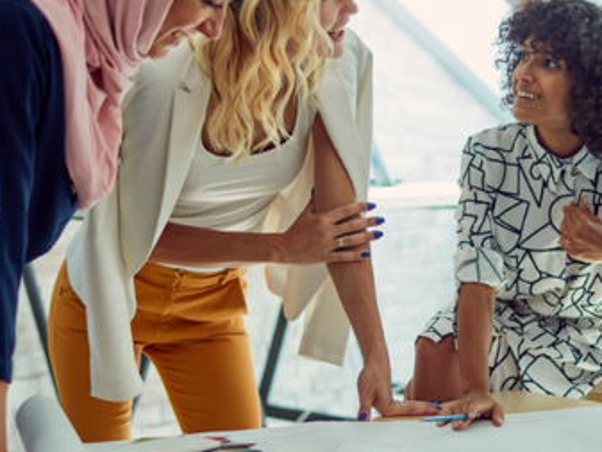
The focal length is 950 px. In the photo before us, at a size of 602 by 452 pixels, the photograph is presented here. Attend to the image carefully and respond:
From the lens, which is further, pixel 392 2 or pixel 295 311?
pixel 392 2

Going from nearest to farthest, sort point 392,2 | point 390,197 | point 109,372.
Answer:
point 109,372, point 390,197, point 392,2

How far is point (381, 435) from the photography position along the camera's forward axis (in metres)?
1.23

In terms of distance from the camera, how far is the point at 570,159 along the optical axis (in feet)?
6.09

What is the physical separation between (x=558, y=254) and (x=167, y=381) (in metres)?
0.79

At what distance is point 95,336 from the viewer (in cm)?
162

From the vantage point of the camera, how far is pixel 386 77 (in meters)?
4.73

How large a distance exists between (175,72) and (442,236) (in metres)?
3.49

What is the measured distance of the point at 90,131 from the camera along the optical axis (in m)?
1.16

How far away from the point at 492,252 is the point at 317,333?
376 millimetres

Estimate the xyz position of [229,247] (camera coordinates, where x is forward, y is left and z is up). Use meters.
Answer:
(1.72, 0.12, -0.04)

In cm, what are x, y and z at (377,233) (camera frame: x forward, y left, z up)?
(173, -14, -1)

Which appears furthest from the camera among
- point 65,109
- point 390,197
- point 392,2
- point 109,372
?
point 392,2

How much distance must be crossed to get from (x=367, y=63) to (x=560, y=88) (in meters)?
0.41

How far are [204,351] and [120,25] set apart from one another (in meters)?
0.78

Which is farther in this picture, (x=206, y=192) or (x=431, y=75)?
(x=431, y=75)

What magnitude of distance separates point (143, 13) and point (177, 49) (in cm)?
48

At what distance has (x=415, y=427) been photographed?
4.19ft

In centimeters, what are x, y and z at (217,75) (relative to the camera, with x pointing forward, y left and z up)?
(166, 14, 26)

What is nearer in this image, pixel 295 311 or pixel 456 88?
pixel 295 311

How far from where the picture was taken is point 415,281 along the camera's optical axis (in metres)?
4.90

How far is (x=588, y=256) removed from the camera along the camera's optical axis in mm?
1686

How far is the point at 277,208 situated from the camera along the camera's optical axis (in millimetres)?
1908
